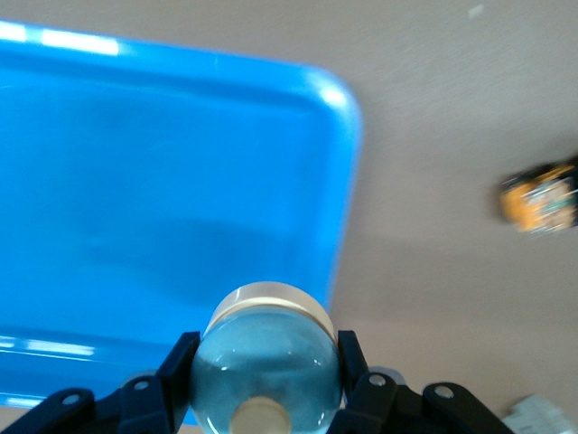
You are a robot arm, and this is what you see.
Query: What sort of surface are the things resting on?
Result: They are on a plain grey surface, like a tabletop.
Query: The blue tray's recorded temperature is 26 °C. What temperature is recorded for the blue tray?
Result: The blue tray's recorded temperature is 26 °C.
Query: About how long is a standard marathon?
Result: A standard marathon is about 42.2 kilometres long.
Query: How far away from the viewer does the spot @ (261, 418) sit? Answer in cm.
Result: approx. 11.3 cm
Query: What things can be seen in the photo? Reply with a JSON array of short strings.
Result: ["blue tray", "clear bluish rounded object with a pale rim", "black gripper fingers", "blurry orange and black object", "pale grey object at the lower right edge", "grey surface"]
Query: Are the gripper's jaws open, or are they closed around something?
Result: The jaws are closed around a clear bluish, rounded object.
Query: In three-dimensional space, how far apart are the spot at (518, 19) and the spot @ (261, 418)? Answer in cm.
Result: approx. 24.9 cm
